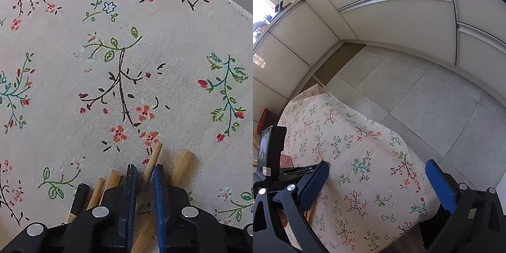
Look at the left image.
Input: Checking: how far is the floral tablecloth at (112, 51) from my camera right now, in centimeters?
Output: 12.6
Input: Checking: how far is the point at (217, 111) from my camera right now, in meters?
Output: 0.118
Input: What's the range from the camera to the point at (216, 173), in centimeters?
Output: 11.9
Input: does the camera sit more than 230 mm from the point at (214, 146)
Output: no
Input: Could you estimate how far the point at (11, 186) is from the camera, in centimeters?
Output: 13.7
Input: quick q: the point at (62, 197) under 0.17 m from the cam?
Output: yes
